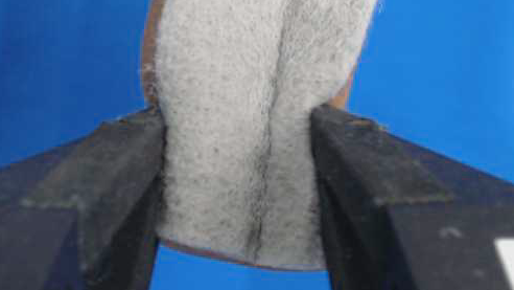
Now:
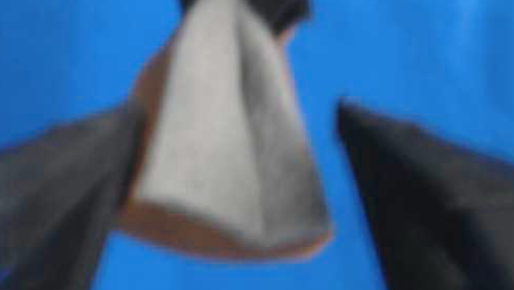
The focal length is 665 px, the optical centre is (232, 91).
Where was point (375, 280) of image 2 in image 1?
out of view
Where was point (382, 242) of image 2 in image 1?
on the gripper
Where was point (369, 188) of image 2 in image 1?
on the gripper
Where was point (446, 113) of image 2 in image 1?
out of view
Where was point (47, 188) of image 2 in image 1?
on the gripper
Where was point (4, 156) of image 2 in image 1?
on the gripper
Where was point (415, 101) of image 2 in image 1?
out of view
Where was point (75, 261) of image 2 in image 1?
on the gripper
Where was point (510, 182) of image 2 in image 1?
on the gripper
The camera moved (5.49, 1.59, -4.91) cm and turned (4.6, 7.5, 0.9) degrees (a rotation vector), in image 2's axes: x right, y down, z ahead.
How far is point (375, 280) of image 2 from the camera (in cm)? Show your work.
In image 1: out of view, so can't triangulate
Estimated depth: about 29.6 cm
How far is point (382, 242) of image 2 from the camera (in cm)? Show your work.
In image 1: it moves with the camera, so can't triangulate
Estimated depth: about 13.6 cm
